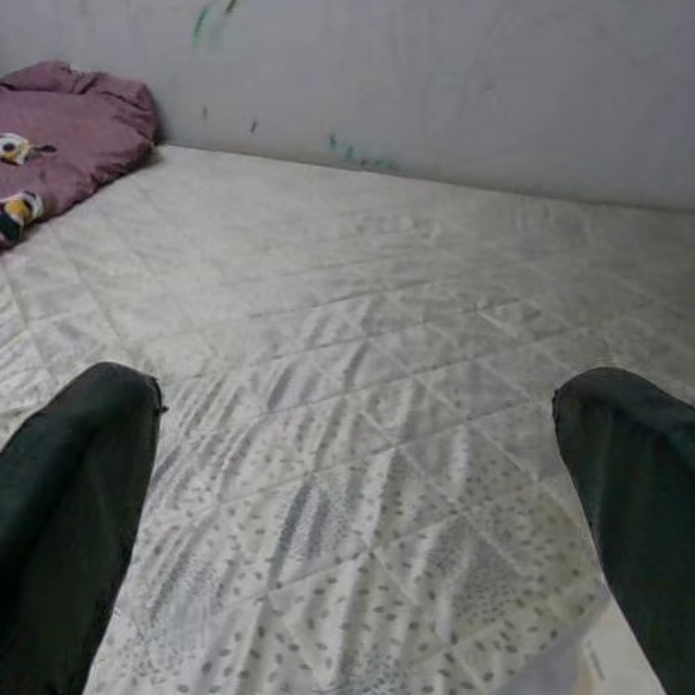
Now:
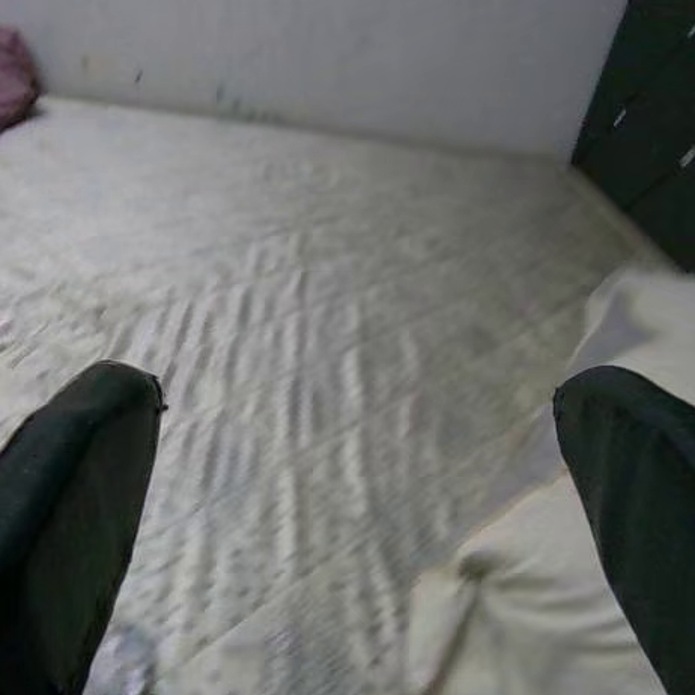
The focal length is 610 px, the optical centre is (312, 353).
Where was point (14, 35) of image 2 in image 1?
[141, 90]
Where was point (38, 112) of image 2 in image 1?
[155, 160]
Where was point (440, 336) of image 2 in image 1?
[507, 441]
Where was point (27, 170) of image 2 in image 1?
[120, 221]
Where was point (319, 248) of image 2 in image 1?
[390, 318]
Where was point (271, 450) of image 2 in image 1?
[247, 575]
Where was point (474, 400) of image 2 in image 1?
[528, 537]
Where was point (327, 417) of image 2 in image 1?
[329, 538]
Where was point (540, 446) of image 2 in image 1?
[559, 656]
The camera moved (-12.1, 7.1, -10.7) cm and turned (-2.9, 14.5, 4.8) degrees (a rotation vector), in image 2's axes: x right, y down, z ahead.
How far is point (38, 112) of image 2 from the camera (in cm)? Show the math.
Match in image 1: (155, 160)
Lens distortion: small
Without the rotation = (155, 160) rotated by (2.9, -14.5, -4.8) degrees = (-50, 124)
Shift in x = -50 − 38 = -88 px
Pixels from centre = -50 − 312 = -362 px
Depth = (focal length × move right − pixels from centre × move ahead) ÷ shift = (610 × (-12.1) − (-362) × (-10.7)) ÷ (-88) = (-7381 − 3873.4) ÷ (-88) = -11254.4 ÷ (-88) = 127.9 cm
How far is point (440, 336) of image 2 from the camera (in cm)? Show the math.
Match in image 1: (507, 441)
Lens distortion: small
Without the rotation = (507, 441) rotated by (2.9, -14.5, -4.8) degrees = (351, 397)
Shift in x = 351 − 440 = -89 px
Pixels from centre = 351 − 312 = 39 px
Depth = (focal length × move right − pixels from centre × move ahead) ÷ shift = (610 × (-12.1) − 39 × (-10.7)) ÷ (-89) = (-7381 − (-417.3)) ÷ (-89) = -6963.7 ÷ (-89) = 78.2 cm
